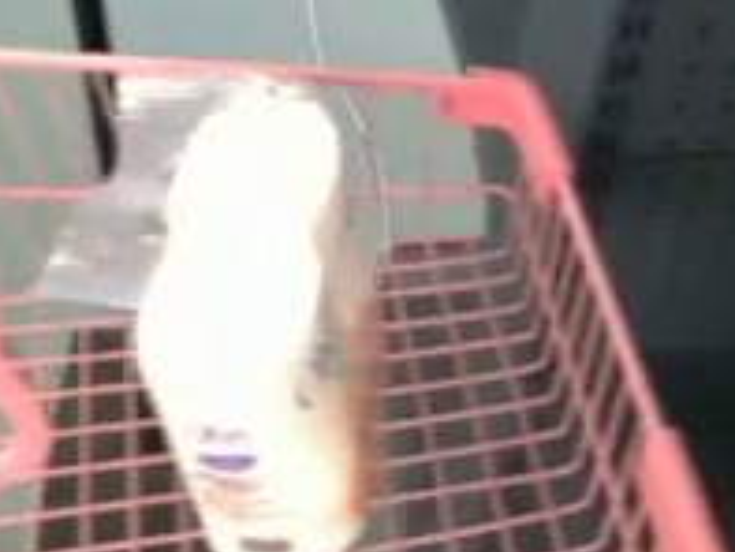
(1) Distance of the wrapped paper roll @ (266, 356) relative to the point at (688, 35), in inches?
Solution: Somewhere around 11.1 inches.
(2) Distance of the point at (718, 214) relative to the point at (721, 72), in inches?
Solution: Somewhere around 4.3 inches.
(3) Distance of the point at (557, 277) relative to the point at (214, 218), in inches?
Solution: Somewhere around 8.0 inches.
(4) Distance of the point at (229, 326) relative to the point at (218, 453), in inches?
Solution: Somewhere around 2.4 inches.
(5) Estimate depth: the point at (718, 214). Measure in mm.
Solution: Looks like 703 millimeters.
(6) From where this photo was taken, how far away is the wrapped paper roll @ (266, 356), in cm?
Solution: Depth: 46.5 centimeters.
